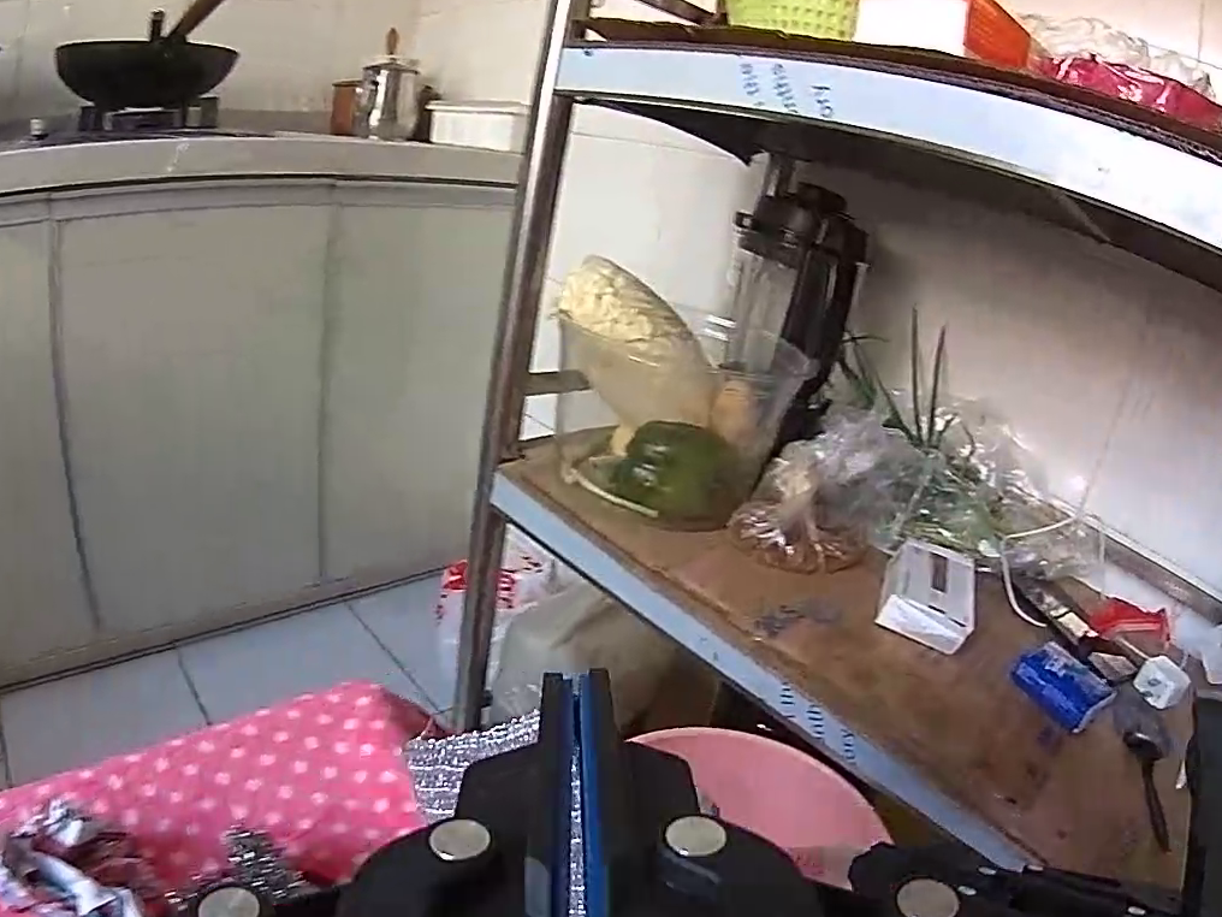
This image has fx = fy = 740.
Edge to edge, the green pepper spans 101 millimeters.
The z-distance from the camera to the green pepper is 613 millimeters.
